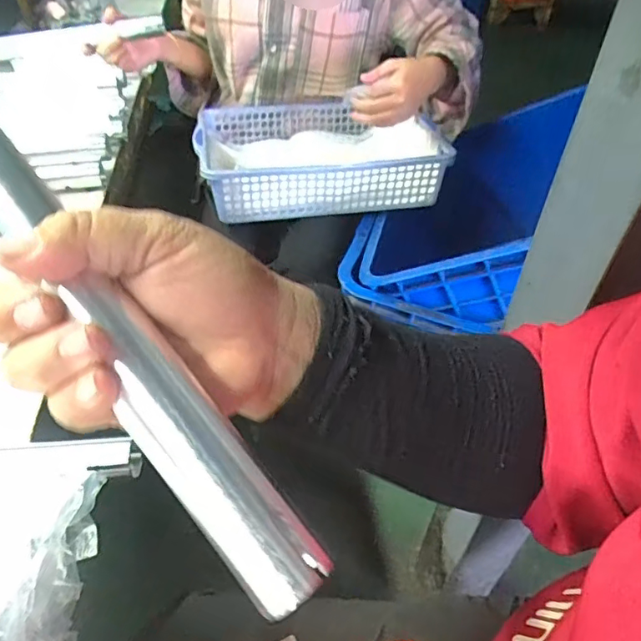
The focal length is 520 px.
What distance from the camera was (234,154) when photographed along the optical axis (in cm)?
87.9

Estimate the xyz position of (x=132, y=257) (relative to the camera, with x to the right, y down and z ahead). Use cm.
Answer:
(-6.5, -2.2, 18.0)

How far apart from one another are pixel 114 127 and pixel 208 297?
0.614 metres

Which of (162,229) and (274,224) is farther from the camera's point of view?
(274,224)

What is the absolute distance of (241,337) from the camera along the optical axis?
0.202m

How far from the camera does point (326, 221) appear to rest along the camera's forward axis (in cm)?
79.3

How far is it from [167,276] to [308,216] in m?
0.611

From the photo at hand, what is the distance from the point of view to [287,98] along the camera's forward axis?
2.996 feet

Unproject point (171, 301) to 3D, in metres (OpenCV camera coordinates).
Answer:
(-0.054, -0.007, 0.190)

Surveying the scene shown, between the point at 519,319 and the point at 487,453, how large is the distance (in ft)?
0.536

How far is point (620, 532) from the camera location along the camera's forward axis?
0.771 ft

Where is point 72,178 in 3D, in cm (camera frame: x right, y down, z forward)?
(-29.2, -16.7, 61.6)

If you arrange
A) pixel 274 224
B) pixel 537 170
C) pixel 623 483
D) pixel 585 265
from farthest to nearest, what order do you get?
pixel 537 170, pixel 274 224, pixel 585 265, pixel 623 483

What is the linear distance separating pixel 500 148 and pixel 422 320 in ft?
1.203

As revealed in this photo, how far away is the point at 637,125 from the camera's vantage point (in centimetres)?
27.4

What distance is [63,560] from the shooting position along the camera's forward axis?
28.8 centimetres

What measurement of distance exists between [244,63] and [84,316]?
31.66 inches

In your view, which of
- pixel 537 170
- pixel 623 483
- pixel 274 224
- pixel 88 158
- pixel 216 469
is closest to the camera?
pixel 216 469

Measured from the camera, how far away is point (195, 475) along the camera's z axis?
0.178m

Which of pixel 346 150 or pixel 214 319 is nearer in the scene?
pixel 214 319

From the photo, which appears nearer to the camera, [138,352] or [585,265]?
[138,352]

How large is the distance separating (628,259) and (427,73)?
0.555 m

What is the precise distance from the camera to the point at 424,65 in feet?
2.422
